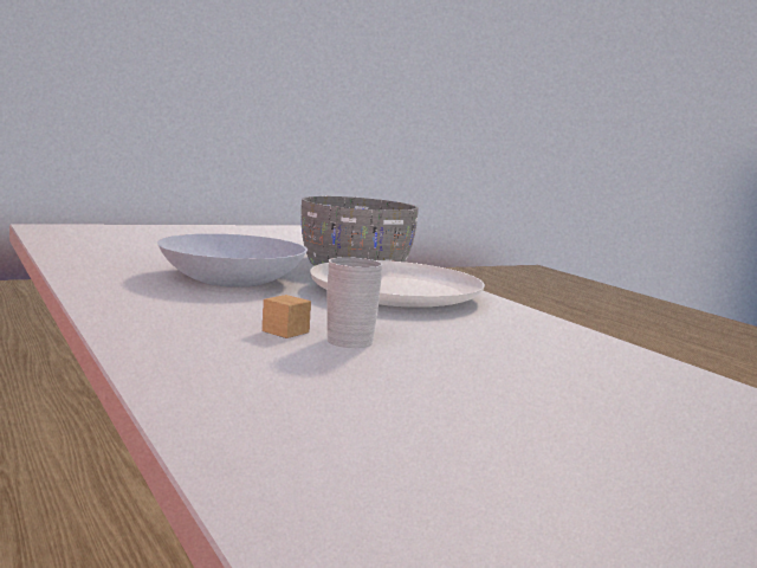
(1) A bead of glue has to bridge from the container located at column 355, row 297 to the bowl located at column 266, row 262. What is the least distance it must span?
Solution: 0.170m
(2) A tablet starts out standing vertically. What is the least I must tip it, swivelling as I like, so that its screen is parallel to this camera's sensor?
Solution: 12°
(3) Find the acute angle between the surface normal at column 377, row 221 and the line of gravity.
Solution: 89°
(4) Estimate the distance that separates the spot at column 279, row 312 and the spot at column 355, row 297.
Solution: 0.079m
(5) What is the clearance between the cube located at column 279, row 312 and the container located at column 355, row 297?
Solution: 0.021m
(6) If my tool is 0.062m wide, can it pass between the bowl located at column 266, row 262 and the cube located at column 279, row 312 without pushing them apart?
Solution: Yes
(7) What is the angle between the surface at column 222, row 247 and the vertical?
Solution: 40°
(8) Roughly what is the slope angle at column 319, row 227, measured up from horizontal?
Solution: 85°
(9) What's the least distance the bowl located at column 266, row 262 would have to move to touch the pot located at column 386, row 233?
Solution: 0.057m
